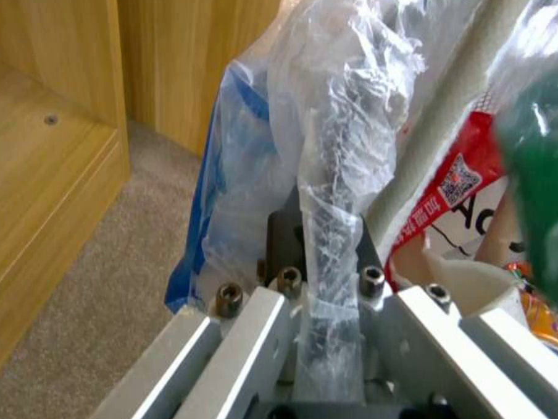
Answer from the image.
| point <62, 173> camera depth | 36.1 cm. |
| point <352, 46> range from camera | 10.8 cm. |
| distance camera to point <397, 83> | 10.7 cm. |
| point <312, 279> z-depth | 9.8 cm. |
